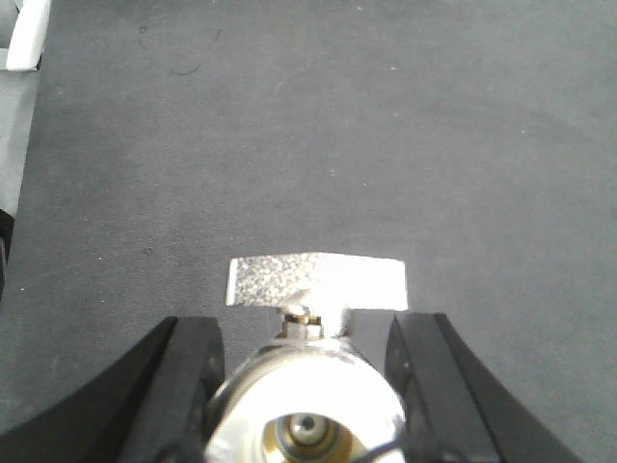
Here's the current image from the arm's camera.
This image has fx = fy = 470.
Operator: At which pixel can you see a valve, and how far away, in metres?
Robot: (313,282), 0.118m
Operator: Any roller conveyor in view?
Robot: no
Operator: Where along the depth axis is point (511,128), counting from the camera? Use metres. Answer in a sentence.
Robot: I'd estimate 0.545m.
